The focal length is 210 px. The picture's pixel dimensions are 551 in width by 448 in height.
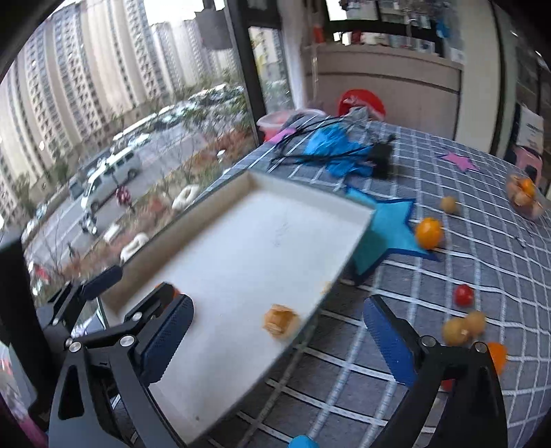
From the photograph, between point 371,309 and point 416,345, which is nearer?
point 416,345

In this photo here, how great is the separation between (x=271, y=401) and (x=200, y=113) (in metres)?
1.309

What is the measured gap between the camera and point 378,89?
1080 mm

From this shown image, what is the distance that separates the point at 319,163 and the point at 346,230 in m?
0.173

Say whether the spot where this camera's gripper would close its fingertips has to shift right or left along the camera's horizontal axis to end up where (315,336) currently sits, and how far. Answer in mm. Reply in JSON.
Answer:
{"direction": "right", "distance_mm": 31}

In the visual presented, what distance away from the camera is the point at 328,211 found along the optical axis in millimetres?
258

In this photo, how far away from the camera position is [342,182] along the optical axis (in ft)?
1.021

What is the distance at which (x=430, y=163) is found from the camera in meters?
0.323

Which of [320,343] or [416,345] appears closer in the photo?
[416,345]

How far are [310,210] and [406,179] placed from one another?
18.4cm

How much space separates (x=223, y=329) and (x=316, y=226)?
15.6 cm

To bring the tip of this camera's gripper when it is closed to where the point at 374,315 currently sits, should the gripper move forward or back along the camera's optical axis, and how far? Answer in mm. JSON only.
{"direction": "back", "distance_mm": 37}

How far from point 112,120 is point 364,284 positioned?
1.300 meters

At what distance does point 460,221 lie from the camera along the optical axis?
0.217 meters

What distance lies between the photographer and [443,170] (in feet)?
1.000

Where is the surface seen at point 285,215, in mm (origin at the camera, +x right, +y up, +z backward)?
(10, 26, -275)

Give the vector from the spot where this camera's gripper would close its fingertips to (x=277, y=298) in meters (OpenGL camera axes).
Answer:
(-0.002, -0.023, -0.066)

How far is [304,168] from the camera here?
1.172 ft

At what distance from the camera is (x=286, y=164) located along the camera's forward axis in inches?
14.83

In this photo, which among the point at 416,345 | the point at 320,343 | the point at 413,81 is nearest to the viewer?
the point at 416,345

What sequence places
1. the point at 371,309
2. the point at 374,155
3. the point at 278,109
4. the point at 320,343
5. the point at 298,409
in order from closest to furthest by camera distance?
the point at 371,309, the point at 298,409, the point at 320,343, the point at 374,155, the point at 278,109

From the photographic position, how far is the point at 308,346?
160 millimetres

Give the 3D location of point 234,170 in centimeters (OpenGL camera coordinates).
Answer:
(-8.2, 12.3, -38.4)

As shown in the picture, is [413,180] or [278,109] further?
[278,109]

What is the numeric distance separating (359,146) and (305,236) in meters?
0.249

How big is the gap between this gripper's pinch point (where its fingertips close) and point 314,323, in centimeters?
6.8

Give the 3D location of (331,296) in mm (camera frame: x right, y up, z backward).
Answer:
(50, -57, -189)
